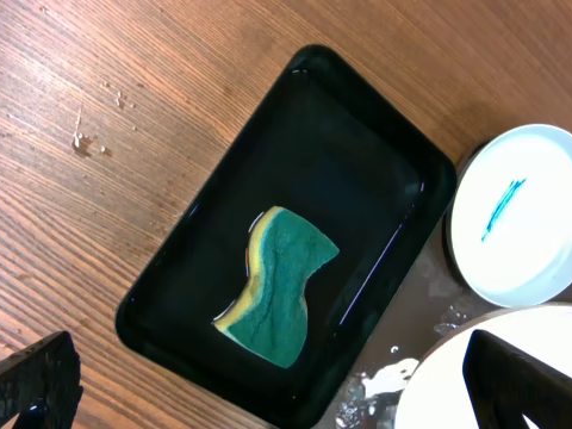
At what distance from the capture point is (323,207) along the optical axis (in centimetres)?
35.0

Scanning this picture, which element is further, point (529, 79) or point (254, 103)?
point (529, 79)

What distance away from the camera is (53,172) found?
0.278m

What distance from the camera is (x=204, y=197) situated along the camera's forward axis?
1.034 feet

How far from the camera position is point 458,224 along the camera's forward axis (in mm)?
396

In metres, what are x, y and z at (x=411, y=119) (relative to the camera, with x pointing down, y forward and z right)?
(-0.092, 0.380, 0.122)

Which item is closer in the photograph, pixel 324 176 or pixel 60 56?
pixel 60 56

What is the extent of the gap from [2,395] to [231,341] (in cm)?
26.8

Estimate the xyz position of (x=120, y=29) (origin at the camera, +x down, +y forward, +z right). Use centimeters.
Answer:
(-14.2, 29.1, -12.7)

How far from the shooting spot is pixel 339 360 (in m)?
0.352

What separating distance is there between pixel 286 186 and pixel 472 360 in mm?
256

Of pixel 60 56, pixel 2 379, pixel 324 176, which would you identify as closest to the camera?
pixel 2 379

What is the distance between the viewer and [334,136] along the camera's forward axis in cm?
35.1

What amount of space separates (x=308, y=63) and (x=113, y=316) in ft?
0.871

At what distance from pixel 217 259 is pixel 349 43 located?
8.98 inches

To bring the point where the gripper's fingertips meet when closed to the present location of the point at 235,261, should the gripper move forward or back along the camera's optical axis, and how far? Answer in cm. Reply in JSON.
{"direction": "forward", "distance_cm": 23.0}

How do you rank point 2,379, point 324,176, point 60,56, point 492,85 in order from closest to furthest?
point 2,379, point 60,56, point 324,176, point 492,85

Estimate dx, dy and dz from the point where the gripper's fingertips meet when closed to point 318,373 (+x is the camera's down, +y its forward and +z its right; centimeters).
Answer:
(11.0, 25.6, 3.4)

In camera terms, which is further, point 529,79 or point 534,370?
point 529,79

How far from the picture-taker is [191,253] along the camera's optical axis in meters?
0.313

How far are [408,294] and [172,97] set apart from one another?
283 millimetres

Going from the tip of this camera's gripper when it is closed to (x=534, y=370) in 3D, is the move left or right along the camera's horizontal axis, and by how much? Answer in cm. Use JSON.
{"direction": "right", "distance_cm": 5.0}

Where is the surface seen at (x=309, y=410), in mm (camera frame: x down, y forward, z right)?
(175, 343, 21)

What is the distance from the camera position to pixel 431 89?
386mm

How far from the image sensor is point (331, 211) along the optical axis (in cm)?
35.3

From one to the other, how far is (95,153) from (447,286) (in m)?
0.349

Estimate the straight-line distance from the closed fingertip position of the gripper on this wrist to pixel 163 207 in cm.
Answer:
23.3
